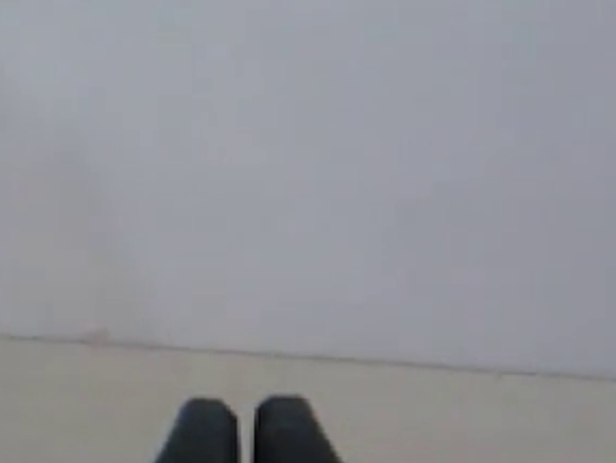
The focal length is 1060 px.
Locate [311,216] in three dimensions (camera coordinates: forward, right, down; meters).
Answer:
(0.498, 0.001, -0.007)

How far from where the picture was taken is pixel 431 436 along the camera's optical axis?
1.691ft

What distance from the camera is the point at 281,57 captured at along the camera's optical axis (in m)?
0.438

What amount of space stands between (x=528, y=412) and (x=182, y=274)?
18.4 centimetres

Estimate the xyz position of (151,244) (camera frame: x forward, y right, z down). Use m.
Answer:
(0.535, -0.079, 0.007)

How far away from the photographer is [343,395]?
54.5 cm

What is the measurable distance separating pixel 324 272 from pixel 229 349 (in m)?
0.089

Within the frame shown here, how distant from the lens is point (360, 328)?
54.4 centimetres

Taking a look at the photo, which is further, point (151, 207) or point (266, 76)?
point (151, 207)

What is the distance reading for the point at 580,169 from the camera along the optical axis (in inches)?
17.50

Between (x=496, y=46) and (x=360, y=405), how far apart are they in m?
0.208

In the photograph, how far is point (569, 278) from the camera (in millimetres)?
489

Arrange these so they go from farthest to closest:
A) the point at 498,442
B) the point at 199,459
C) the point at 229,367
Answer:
the point at 229,367 > the point at 498,442 > the point at 199,459

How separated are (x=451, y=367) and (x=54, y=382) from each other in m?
0.216

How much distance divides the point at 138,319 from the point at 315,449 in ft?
1.591

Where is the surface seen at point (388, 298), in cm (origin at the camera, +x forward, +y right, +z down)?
(52.4, 3.9, 3.3)

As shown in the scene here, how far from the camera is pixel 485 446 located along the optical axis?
50.6 centimetres

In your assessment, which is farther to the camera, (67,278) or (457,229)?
(67,278)

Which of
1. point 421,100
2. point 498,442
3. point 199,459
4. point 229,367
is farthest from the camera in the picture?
point 229,367

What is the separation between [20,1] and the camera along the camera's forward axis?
0.448m

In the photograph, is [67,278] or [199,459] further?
[67,278]

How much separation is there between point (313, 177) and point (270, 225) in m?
0.040

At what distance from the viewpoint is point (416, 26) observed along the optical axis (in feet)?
1.357
